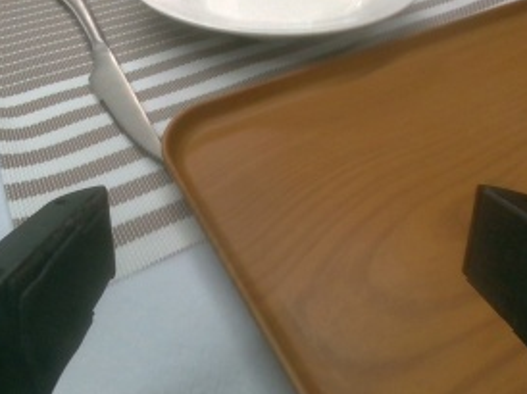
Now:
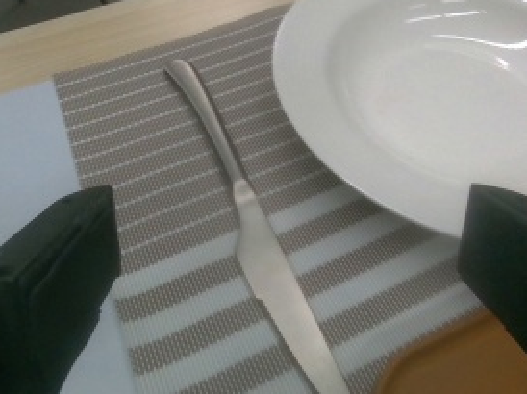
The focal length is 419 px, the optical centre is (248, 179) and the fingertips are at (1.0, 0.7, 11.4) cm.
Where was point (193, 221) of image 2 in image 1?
[61, 70]
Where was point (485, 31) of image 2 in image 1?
out of view
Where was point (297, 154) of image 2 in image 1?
[149, 33]
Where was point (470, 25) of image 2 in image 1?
out of view
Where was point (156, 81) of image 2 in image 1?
[46, 1]
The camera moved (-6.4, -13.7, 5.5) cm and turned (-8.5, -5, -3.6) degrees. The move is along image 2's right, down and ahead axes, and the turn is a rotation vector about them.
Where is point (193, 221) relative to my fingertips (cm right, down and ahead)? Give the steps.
Match in image 1: (61, 70)
Lens distortion: small
Without the rotation = (61, 70) rotated by (8.5, 5, 3.6) degrees = (104, -5)
Parallax in y = -5 − 221 = -226 px
Pixels from centre = -5 − 179 = -184 px
Depth = (focal length × move down − pixels from centre × move ahead) / parallax = (419 × (-13.7) − (-184) × 5.5) / (-226) = (-5740.3 − (-1012)) / (-226) = -4728.3 / (-226) = 20.9 cm
Right of the camera = (x − centre x) × depth / focal length = (193 − 248) × 20.9 / 419 = -2.7 cm
Down from the camera = (y − centre y) × depth / focal length = (221 − 179) × 20.9 / 419 = 2.1 cm
From the fingertips = (right, down, depth) − fingertips = (-2.7, 2.1, 20.9) − (1.0, 0.7, 11.4) = (-3.7, 1.4, 9.5) cm
Would closing now pinch that exact spot? no
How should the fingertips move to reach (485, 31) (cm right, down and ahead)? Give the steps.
Match in image 1: out of view, so can't triangulate
Estimated depth ≈ 25.9 cm
Right of the camera ≈ 14.8 cm
Down from the camera ≈ -9.2 cm
From the fingertips = (right, down, depth) − fingertips = (14.8, -9.2, 25.9) − (1.0, 0.7, 11.4) = (13.8, -9.9, 14.5) cm
Would closing now pinch that exact spot? no
